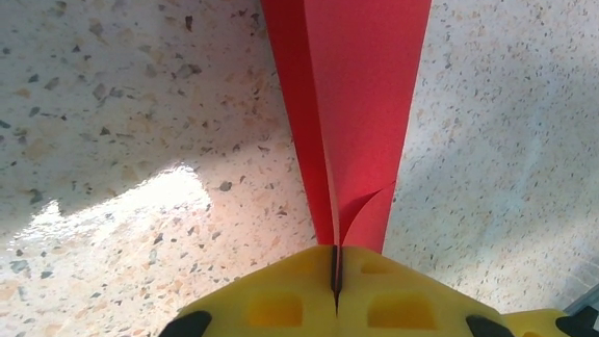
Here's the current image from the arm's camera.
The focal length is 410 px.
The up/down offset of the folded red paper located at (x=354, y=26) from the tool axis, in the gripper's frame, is 4 cm up.
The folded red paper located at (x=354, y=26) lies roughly 7 cm from the fingertips.
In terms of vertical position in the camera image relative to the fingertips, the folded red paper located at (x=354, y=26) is further up.
